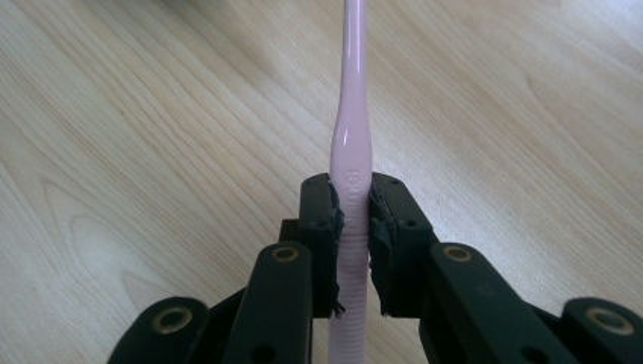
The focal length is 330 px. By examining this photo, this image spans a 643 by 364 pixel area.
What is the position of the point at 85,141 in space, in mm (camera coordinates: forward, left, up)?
(188, 135, 23)

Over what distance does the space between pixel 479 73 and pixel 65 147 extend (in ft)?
0.790

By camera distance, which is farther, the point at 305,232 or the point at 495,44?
the point at 495,44

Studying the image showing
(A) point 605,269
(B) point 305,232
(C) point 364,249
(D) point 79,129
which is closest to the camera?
(B) point 305,232

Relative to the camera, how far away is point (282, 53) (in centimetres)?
19.3

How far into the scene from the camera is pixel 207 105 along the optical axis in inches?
7.45

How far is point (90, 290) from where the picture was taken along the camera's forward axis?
173 mm

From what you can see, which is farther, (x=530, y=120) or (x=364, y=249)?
(x=530, y=120)

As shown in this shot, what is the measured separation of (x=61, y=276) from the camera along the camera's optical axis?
0.175 m

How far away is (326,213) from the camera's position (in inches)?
3.17

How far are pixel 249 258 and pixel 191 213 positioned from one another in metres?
0.040

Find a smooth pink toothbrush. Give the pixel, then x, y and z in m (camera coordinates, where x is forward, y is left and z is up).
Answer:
(351, 152), at (0.094, -0.009, 0.008)

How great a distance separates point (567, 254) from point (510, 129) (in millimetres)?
71

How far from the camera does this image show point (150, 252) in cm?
17.5

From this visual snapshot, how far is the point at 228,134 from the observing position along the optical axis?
186 mm

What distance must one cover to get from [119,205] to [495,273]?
18.6 cm

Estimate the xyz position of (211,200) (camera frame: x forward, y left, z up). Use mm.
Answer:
(179, 59, -11)

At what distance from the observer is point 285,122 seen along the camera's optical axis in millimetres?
186
